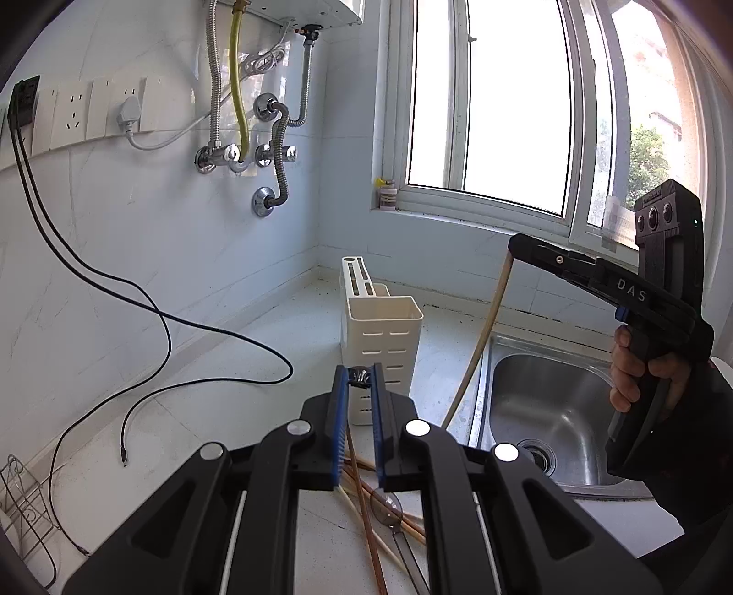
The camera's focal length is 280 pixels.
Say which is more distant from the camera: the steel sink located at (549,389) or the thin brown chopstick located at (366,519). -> The steel sink
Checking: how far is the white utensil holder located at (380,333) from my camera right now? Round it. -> ~0.29 m
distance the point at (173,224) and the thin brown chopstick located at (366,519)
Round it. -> ~0.48 m
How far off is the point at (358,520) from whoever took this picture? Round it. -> ~0.24 m
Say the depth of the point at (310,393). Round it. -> ~0.41 m
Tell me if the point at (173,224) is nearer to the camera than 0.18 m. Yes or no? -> No
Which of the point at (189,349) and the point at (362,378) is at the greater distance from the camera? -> The point at (189,349)
